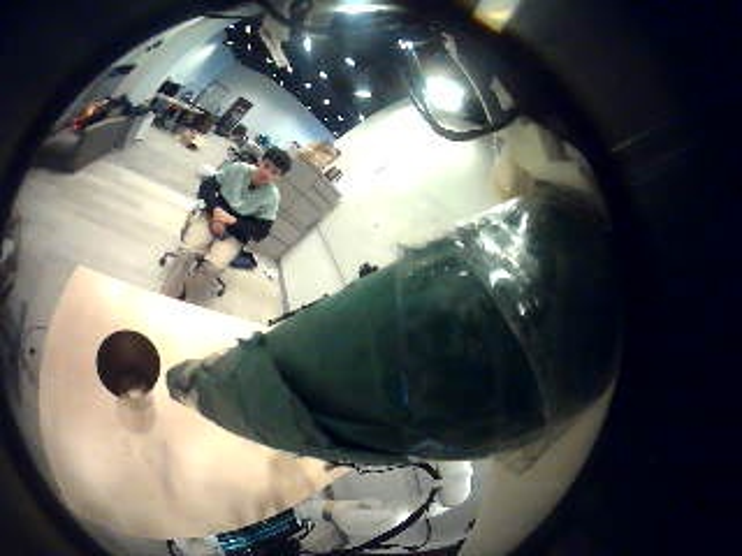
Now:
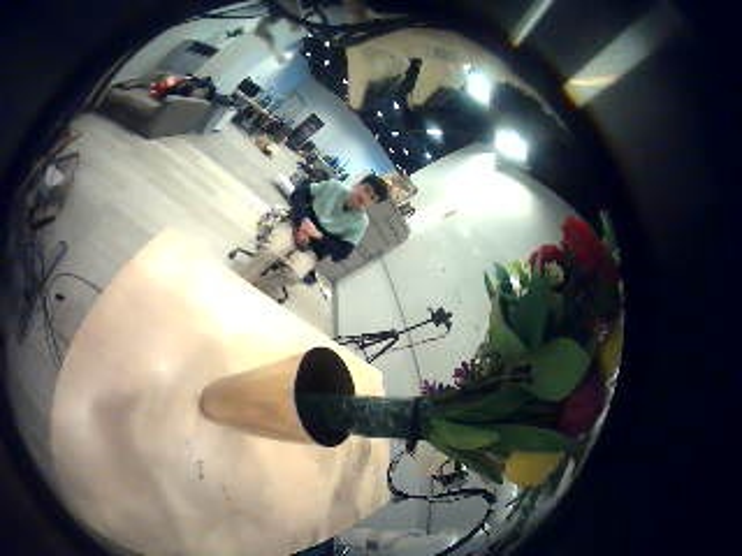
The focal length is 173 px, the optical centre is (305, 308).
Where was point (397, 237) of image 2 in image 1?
[328, 203]
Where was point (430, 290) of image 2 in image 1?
[365, 249]
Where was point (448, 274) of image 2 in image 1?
[382, 229]
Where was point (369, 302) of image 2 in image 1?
[312, 273]
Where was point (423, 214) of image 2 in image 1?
[351, 175]
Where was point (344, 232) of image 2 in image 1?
[257, 211]
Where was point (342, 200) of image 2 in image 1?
[248, 180]
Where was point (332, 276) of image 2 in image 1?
[275, 255]
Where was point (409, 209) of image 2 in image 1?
[335, 173]
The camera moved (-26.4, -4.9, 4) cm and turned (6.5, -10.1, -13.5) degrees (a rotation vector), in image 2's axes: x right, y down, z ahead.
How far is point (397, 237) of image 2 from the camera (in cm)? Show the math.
Same point in image 1: (328, 203)
Lens distortion: too large to triangulate
Depth by eye ≈ 207.1 cm
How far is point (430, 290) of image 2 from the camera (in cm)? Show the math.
Same point in image 1: (365, 249)
Lens distortion: too large to triangulate
Depth by eye ≈ 150.0 cm
